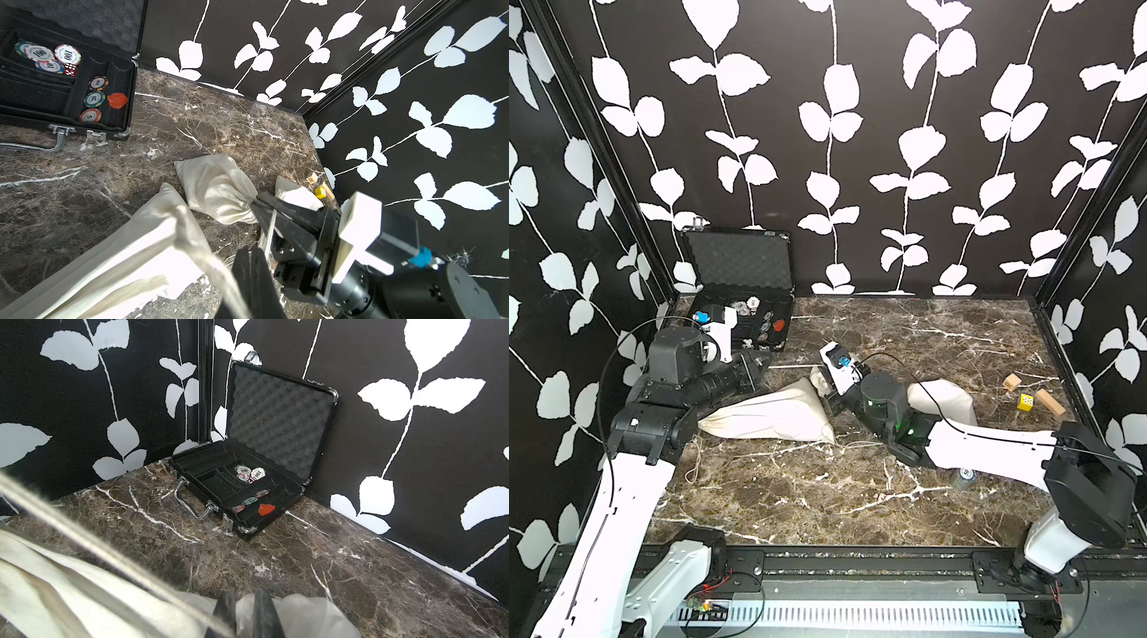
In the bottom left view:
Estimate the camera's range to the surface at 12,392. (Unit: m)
0.358 meters
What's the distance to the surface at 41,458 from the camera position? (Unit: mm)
428 millimeters
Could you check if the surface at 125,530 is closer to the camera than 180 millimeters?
no
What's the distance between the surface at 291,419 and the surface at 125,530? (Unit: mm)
415 millimeters
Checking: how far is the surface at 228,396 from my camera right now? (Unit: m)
0.663 meters
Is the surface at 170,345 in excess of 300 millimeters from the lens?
yes
